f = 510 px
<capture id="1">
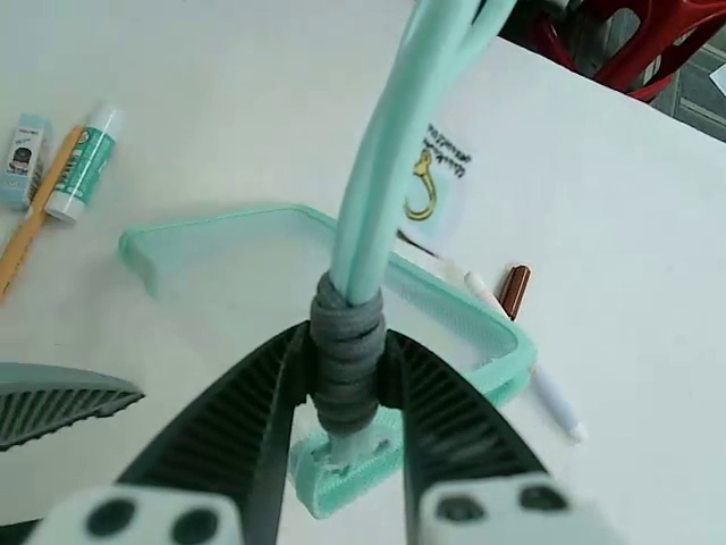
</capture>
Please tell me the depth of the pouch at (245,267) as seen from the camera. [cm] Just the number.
34.2
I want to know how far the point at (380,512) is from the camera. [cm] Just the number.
32.3
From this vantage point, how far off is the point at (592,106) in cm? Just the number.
44.3
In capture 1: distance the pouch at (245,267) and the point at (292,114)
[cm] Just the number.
11.9
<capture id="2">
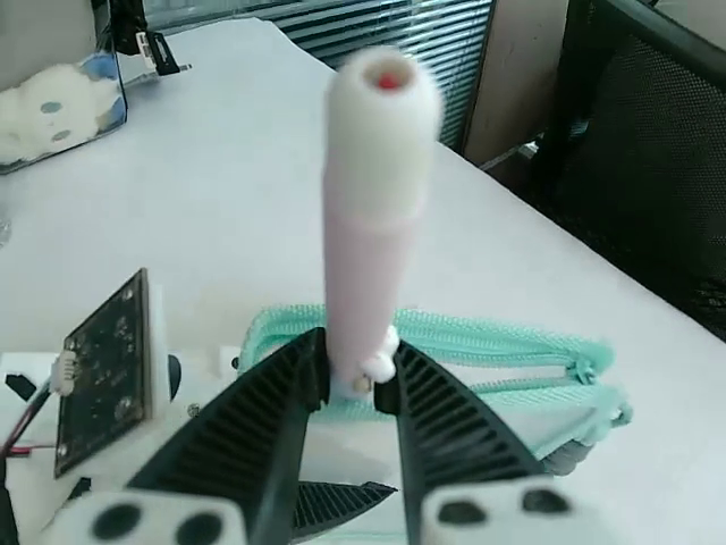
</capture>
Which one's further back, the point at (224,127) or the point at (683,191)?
point at (683,191)
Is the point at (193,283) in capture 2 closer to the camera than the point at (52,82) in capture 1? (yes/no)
no
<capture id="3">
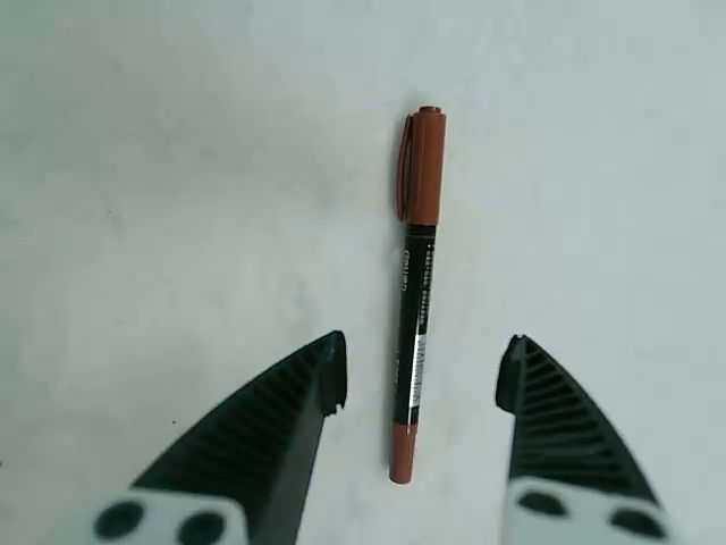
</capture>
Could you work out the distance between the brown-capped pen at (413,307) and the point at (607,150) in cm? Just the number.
10.0
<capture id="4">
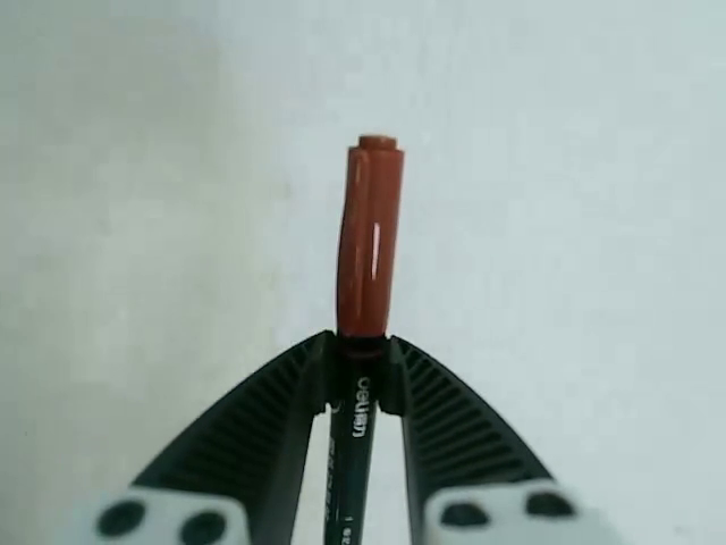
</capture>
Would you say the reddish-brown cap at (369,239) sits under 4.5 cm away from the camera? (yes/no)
no
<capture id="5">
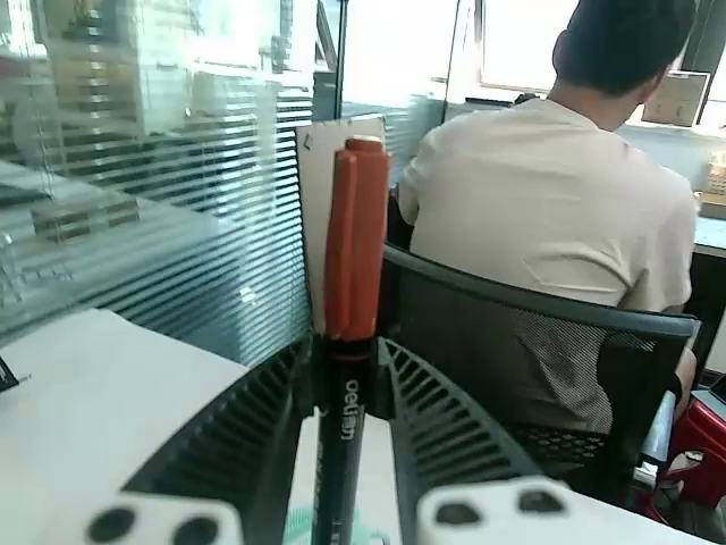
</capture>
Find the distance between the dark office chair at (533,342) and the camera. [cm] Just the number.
71.5
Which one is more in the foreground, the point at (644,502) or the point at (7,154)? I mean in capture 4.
point at (7,154)
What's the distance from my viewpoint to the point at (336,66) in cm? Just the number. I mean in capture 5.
136.8
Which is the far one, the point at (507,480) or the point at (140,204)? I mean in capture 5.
point at (140,204)
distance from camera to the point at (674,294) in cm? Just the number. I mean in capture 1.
41.5
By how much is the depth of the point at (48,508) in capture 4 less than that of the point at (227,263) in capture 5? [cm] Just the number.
90.3
